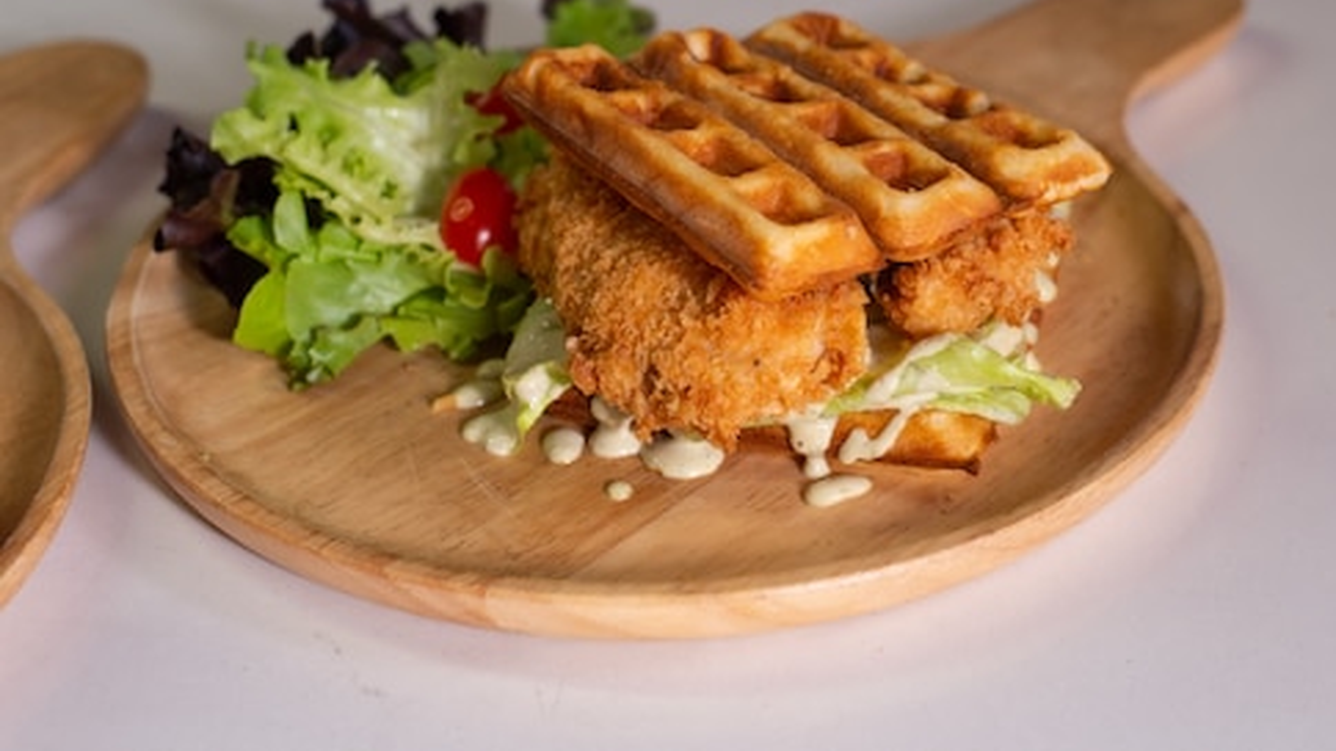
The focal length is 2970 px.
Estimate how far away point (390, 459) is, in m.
0.685
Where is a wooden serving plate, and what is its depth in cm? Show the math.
Position in the image: (746, 514)
Opposite edges: (224, 531), (1218, 274)
Size in pixels = sqrt((1218 - 224)**2 + (531 - 274)**2) = 1027 px
Actual size ~ 23.5 cm
Distance from the camera = focal length * actual size / size in pixels = 2970 * 23.5 / 1027 = 68.0 cm
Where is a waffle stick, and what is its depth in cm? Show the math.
Position in the image: (694, 172)
Opposite edges: (523, 64), (859, 274)
Size in pixels = sqrt((859 - 523)**2 + (274 - 64)**2) = 396 px
Actual size ~ 9.2 cm
Distance from the camera = focal length * actual size / size in pixels = 2970 * 9.2 / 396 = 69.0 cm
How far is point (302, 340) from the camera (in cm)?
70.8
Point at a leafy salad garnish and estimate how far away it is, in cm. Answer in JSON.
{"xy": [376, 172], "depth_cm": 74.6}
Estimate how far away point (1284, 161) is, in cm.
84.7
